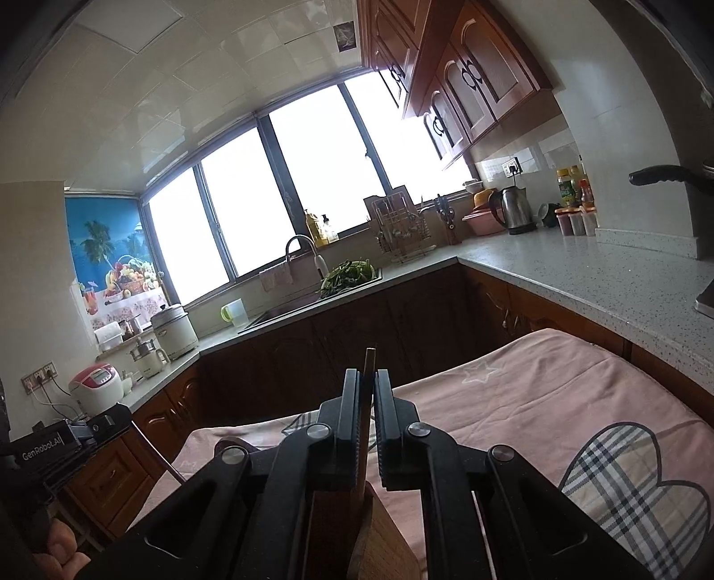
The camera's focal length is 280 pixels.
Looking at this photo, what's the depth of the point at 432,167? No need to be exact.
The depth is 169 centimetres.
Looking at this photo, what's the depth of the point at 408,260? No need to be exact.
The depth is 149 centimetres.
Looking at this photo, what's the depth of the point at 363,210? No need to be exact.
The depth is 180 centimetres.
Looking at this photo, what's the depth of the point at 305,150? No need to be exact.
The depth is 173 centimetres.
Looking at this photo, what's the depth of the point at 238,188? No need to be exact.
The depth is 182 centimetres.
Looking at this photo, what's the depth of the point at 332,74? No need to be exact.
The depth is 148 centimetres.
